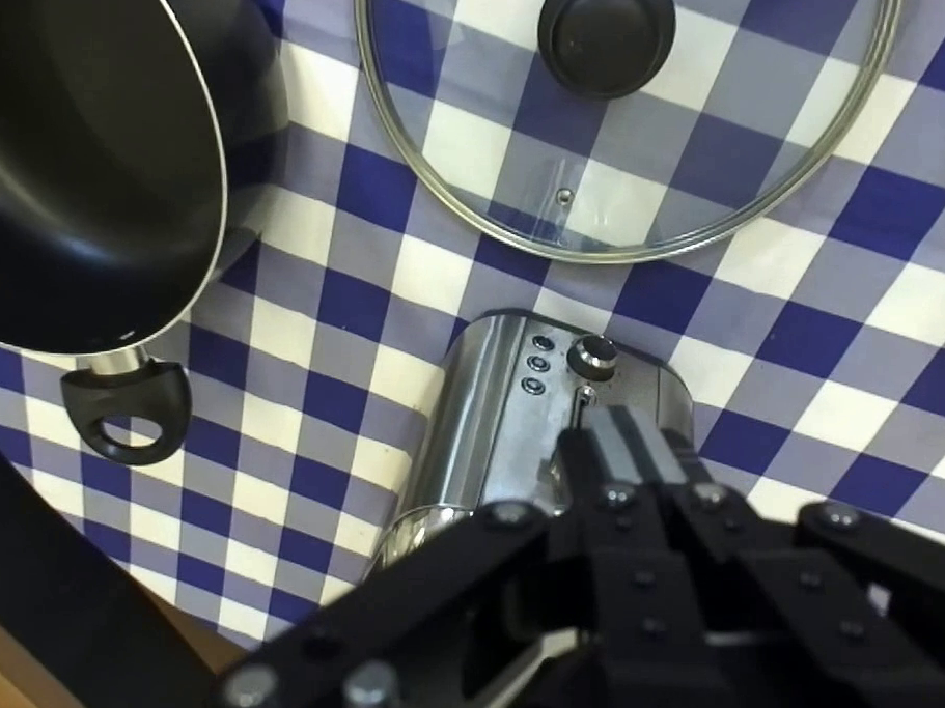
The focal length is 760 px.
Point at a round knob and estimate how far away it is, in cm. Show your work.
Pixel: (605, 37)
Edges: (539, 49), (669, 49)
Apparent size = 669 - 539 = 130 px
True size ≈ 5.7 cm
Depth = focal length × true size / apparent size = 760 × 5.7 / 130 = 33.3 cm
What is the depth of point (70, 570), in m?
0.927
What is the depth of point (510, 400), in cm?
39.2
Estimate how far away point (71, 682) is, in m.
0.895
